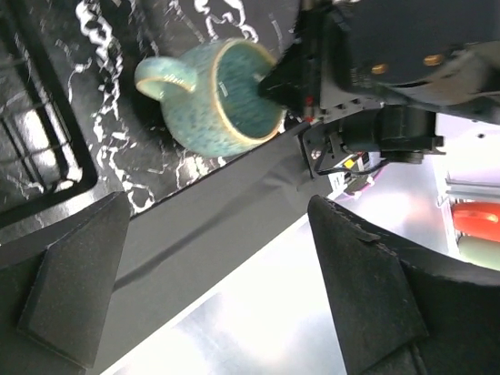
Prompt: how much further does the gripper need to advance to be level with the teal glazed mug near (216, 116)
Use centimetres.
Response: 12.6cm.

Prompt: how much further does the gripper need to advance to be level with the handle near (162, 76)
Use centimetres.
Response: 14.6cm.

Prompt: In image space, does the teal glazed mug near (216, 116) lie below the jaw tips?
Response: No.

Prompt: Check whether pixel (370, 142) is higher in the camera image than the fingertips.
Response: Yes.

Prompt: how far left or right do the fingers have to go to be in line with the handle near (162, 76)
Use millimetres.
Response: 46mm to the left.

